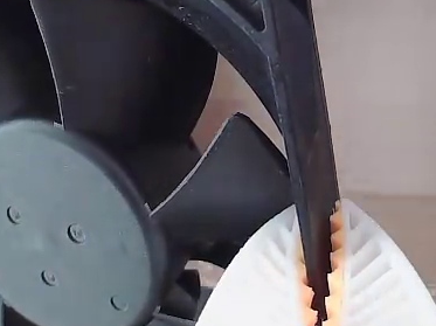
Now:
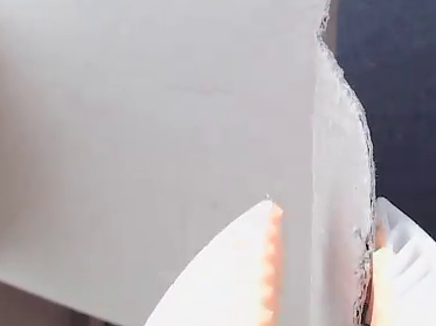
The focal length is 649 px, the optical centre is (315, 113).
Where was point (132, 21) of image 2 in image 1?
out of view
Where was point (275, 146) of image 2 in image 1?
out of view
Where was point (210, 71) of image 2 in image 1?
out of view
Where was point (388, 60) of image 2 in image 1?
out of view
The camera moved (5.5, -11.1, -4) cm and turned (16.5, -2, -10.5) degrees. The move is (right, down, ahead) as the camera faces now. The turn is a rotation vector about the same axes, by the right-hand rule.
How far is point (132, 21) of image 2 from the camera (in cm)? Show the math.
Same point in image 1: out of view, so can't triangulate
Depth: about 20.7 cm
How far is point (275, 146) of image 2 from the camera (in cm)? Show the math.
Same point in image 1: out of view, so can't triangulate
Depth: about 19.3 cm
